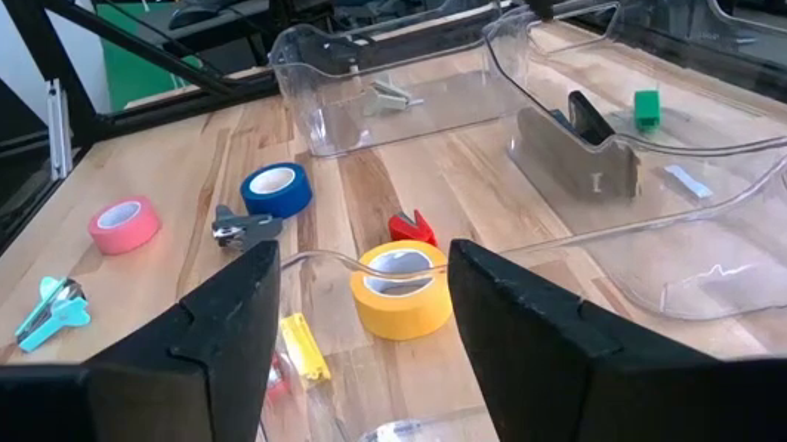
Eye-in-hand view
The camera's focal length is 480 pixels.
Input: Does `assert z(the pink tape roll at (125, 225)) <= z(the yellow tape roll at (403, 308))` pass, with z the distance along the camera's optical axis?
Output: no
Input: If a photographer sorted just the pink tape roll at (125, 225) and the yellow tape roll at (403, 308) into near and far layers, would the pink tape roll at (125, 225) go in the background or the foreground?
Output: the background
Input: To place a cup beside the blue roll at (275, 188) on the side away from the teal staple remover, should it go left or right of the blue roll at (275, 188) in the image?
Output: right
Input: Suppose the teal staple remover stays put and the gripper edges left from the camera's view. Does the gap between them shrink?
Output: yes
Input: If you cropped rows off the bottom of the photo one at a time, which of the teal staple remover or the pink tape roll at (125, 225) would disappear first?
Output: the teal staple remover
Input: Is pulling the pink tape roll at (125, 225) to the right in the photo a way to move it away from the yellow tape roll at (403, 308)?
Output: no
